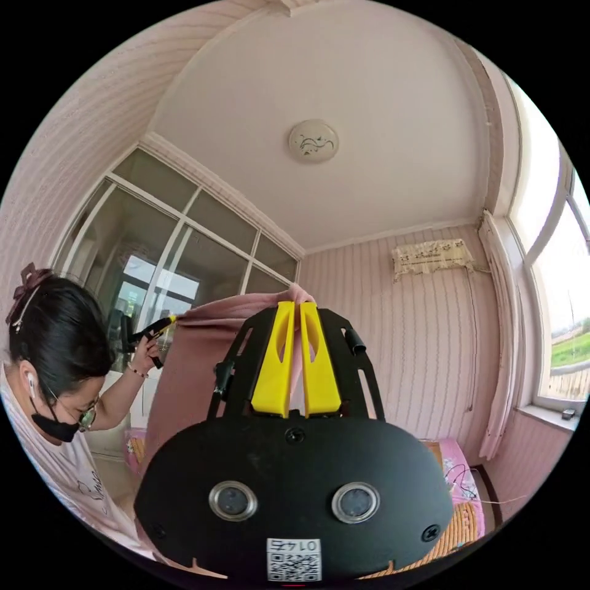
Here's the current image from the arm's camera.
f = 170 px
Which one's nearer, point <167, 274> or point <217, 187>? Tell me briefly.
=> Point <167, 274> is closest.
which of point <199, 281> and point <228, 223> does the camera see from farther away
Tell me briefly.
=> Looks like point <228, 223>.
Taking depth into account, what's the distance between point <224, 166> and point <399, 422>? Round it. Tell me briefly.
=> The distance is about 3.5 m.
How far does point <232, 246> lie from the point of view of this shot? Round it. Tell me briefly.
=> Estimated at 2.0 m.
